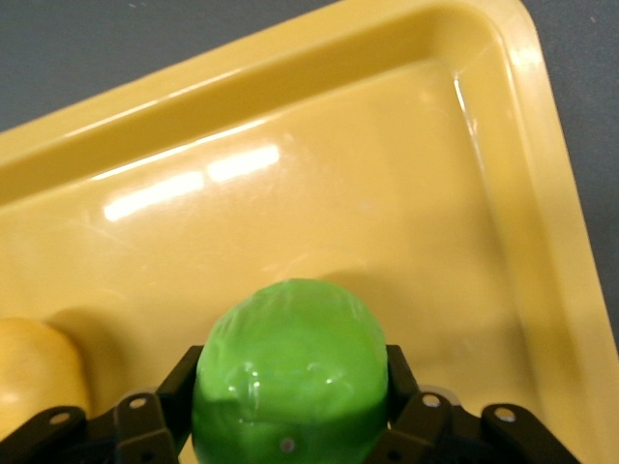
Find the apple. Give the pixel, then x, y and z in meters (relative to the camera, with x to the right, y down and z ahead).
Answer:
(287, 379), at (-0.007, 0.041, 0.104)

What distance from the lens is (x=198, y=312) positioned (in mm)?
192

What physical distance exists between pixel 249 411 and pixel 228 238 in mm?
98

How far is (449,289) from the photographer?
0.17 m

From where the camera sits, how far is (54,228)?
0.20 meters

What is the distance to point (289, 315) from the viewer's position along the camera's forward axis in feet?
0.38

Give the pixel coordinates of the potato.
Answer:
(37, 377)

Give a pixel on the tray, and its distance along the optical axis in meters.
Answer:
(512,134), 0.149 meters

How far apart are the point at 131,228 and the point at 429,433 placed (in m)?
0.17

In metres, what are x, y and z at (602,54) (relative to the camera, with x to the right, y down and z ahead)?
(0.121, -0.075, 0.155)

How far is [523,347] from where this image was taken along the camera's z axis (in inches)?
6.73

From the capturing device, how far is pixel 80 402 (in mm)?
174

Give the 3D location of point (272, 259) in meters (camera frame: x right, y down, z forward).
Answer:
(-0.019, 0.013, 0.184)

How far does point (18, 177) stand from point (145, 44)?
0.09 metres

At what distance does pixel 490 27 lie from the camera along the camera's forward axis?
0.14 m

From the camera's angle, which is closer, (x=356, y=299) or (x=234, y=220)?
(x=356, y=299)

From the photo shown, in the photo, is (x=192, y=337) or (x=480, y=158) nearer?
(x=480, y=158)

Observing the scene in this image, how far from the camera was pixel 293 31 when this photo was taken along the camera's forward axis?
0.498ft

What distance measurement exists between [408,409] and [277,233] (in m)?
0.10

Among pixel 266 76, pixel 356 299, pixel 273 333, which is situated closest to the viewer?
pixel 273 333
